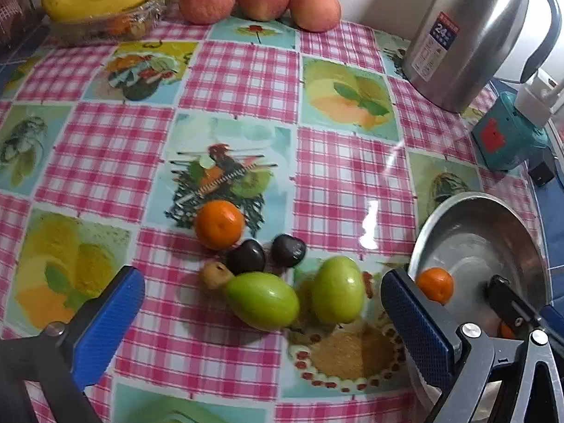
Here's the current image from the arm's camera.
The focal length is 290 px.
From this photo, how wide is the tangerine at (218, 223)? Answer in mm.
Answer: 34 millimetres.
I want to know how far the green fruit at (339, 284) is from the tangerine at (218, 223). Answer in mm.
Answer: 91 millimetres.
